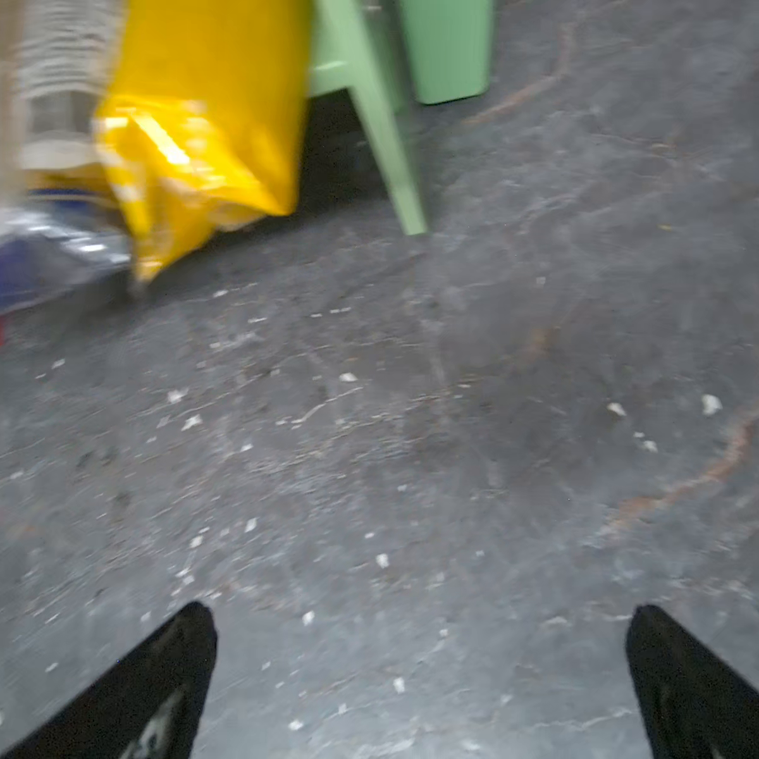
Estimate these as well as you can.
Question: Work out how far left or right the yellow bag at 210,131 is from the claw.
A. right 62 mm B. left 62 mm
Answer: B.

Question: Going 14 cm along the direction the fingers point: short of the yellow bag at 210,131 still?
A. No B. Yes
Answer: A.

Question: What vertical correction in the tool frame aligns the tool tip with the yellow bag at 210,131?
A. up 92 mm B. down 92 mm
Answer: A.

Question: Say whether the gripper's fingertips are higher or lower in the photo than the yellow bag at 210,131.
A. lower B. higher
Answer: A.

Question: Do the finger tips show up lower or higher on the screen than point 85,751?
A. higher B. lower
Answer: A.

